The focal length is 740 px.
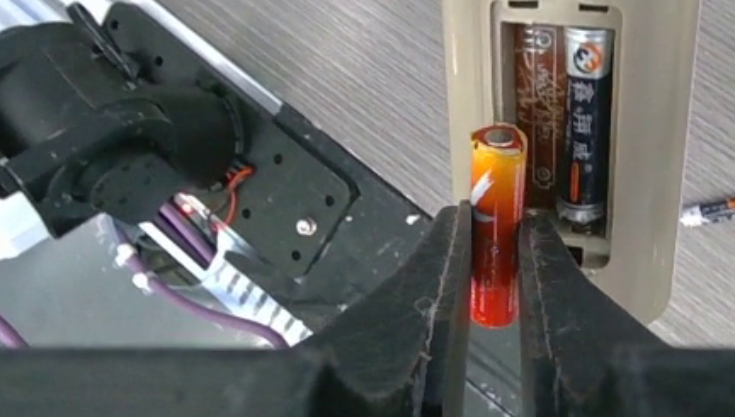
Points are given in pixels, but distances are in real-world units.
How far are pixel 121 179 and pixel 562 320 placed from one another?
0.977 ft

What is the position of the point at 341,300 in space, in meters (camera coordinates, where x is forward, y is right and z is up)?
(0.444, -0.013, -0.053)

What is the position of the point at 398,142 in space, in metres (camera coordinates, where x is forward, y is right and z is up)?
(0.415, 0.019, 0.037)

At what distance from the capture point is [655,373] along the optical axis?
0.108 ft

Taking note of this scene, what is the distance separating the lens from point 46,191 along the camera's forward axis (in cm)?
33.6

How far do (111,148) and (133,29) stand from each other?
160 millimetres

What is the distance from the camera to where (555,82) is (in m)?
0.135

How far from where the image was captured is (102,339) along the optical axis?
53.5cm

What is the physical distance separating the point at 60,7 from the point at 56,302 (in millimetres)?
196

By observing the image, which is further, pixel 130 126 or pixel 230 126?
pixel 230 126

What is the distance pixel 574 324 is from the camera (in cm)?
8.5

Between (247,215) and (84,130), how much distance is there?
0.137m

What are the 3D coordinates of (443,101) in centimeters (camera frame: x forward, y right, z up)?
(39.9, 4.2, 5.8)

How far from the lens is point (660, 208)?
143 mm

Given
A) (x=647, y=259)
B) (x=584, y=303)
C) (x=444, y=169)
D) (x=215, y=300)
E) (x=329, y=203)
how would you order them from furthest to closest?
(x=215, y=300) > (x=329, y=203) > (x=444, y=169) > (x=647, y=259) > (x=584, y=303)

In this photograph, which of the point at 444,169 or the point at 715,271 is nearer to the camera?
the point at 715,271

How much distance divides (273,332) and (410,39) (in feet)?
0.638

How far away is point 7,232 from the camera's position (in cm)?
33.8

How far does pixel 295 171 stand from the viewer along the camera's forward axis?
1.439 ft

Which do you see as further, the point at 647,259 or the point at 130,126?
the point at 130,126

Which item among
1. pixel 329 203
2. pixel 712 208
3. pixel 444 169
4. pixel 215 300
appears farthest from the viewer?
pixel 215 300

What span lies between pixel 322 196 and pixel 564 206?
29.3cm

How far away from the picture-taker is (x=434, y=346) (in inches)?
3.22
